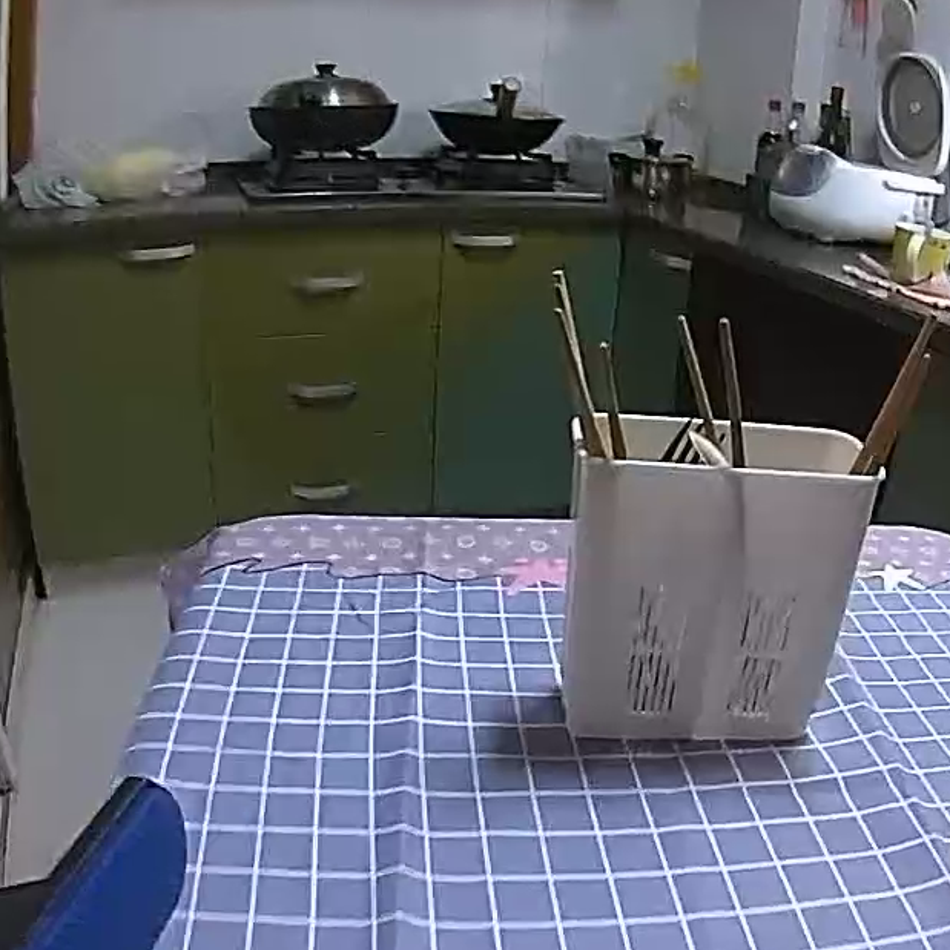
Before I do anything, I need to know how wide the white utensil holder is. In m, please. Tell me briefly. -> Around 0.140 meters, I'd say.
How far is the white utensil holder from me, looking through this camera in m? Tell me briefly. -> Somewhere near 0.448 meters.
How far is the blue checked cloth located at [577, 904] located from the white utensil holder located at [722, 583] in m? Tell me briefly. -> Roughly 0.165 meters in a straight line.
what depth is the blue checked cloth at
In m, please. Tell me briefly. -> The depth is 0.385 meters.
